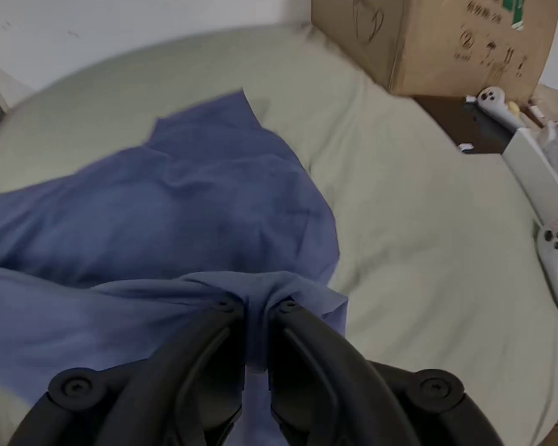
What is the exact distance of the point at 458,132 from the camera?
0.322 m

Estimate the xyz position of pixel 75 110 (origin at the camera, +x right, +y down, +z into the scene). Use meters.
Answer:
(-0.483, -0.255, 0.388)

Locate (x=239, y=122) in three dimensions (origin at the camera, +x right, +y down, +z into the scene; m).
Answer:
(-0.051, -0.133, 0.298)

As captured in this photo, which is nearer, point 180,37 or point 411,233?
point 411,233

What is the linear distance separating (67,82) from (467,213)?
1.144 metres

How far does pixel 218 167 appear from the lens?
250 millimetres

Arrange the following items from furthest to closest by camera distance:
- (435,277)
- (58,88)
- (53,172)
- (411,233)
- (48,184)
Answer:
1. (58,88)
2. (53,172)
3. (48,184)
4. (411,233)
5. (435,277)

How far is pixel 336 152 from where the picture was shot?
0.287 m

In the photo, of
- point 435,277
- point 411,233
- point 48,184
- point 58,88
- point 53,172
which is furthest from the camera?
point 58,88

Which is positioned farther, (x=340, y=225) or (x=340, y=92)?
(x=340, y=92)

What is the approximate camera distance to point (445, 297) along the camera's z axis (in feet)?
0.631

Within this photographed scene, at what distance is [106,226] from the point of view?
21.7 centimetres

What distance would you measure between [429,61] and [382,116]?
16.2 cm

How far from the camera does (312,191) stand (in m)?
0.240

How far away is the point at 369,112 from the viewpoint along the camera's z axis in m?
0.338

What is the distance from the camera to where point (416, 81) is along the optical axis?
35.2 centimetres

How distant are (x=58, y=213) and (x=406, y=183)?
0.437 metres

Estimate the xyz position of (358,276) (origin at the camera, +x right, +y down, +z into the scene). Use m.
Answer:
(0.070, 0.049, 0.206)

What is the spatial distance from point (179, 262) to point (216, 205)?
6.6cm

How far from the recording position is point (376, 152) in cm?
28.8

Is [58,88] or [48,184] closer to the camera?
[48,184]

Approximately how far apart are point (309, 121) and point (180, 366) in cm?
32.9

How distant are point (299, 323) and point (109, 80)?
0.724 meters
